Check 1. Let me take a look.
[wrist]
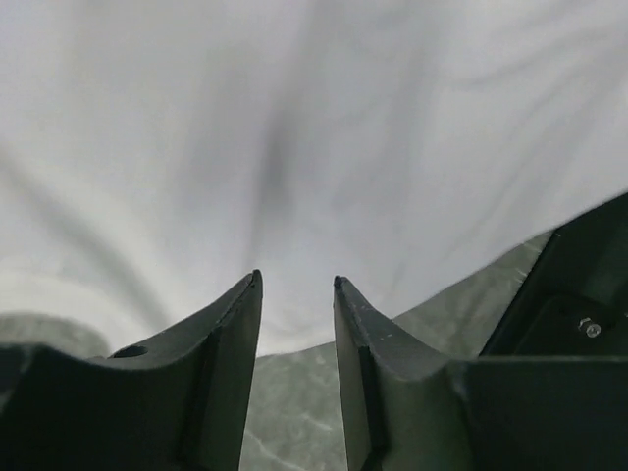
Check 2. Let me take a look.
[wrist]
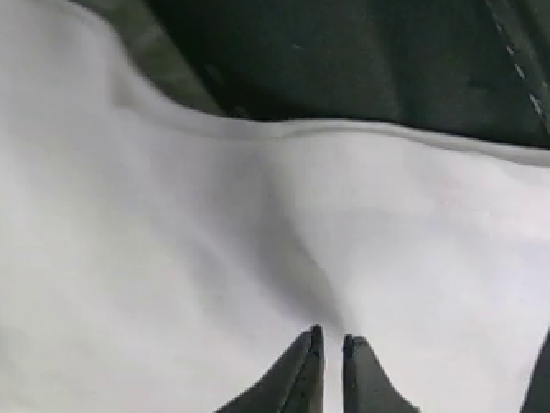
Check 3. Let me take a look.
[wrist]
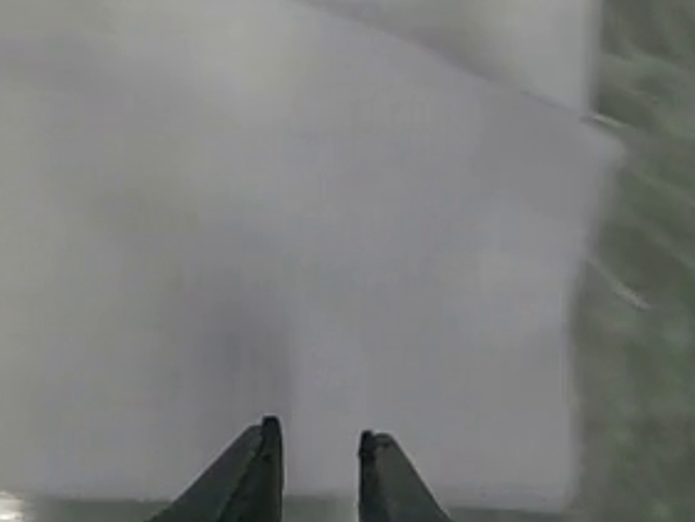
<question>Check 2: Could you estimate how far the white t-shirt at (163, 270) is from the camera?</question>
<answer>~16.0 cm</answer>
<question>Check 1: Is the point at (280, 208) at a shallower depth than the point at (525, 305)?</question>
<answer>Yep</answer>
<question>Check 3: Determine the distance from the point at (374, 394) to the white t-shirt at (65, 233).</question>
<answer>~7.6 cm</answer>
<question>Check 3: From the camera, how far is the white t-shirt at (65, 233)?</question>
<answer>~20.9 cm</answer>
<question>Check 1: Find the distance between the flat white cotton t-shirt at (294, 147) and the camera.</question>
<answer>~20.0 cm</answer>
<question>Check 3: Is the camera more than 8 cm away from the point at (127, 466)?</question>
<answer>Yep</answer>
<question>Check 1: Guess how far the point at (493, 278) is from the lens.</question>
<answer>~24.5 cm</answer>
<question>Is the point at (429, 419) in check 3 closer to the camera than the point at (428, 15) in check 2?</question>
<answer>Nope</answer>
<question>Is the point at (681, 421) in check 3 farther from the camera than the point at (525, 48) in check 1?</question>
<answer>Yep</answer>
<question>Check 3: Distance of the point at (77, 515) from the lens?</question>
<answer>~20.8 cm</answer>
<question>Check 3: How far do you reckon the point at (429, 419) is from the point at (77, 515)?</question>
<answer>~8.1 cm</answer>
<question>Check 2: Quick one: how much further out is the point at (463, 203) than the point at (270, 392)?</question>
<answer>~4.9 cm</answer>
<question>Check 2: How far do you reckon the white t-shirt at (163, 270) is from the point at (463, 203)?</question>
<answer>~7.4 cm</answer>
